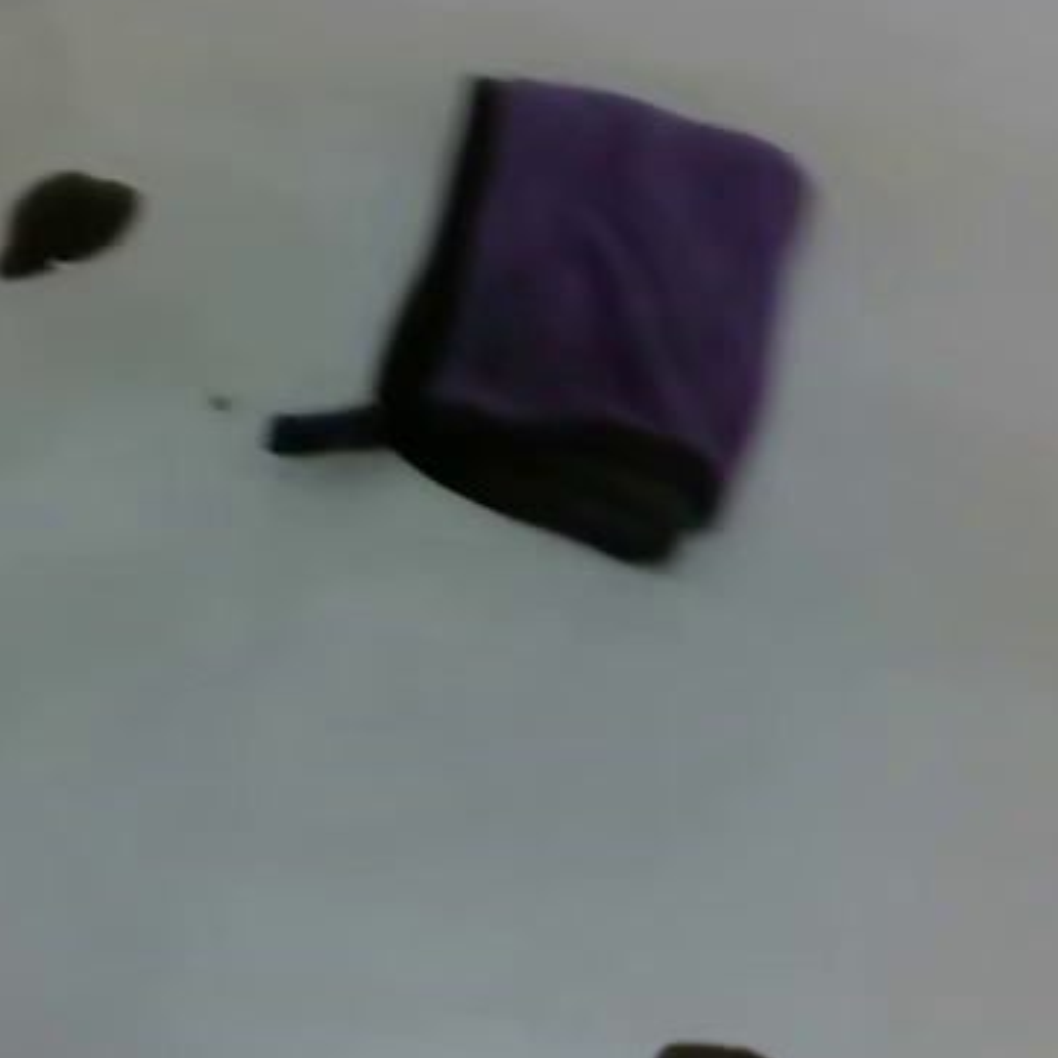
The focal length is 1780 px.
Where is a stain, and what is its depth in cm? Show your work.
Pixel: (68, 215)
Edge pixels: (7, 238), (138, 195)
Size in the image = √((138 - 7)² + (238 - 195)²) = 138 px
True size ≈ 4.2 cm
Distance from the camera = focal length × true size / size in the image = 1780 × 4.2 / 138 = 54.2 cm
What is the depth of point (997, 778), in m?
0.466
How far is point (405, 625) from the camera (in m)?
0.493
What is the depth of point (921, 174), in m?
0.524
